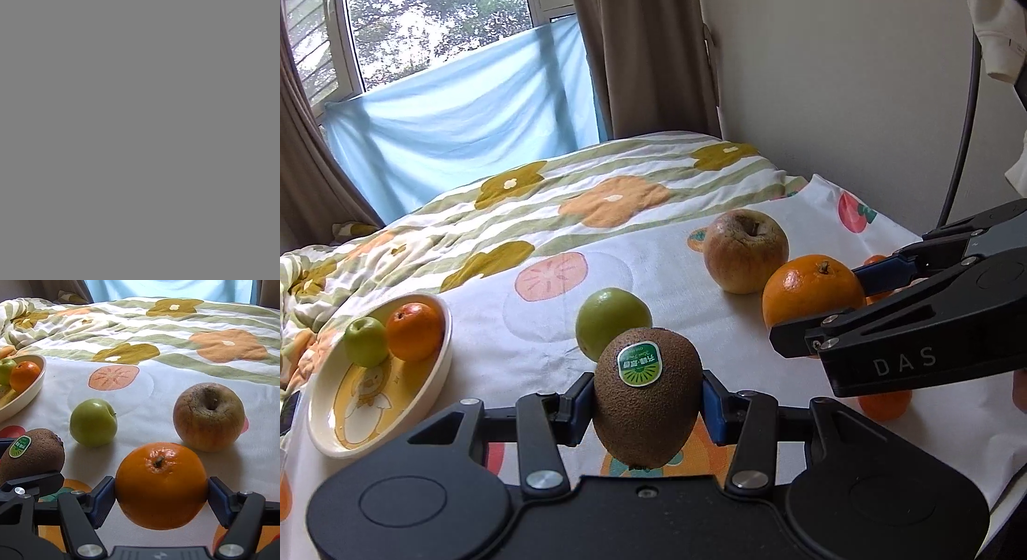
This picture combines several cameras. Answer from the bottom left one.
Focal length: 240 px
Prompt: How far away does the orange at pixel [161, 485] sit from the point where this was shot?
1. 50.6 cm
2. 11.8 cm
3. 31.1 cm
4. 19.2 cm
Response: 2.

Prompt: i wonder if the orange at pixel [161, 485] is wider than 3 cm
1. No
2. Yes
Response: 2.

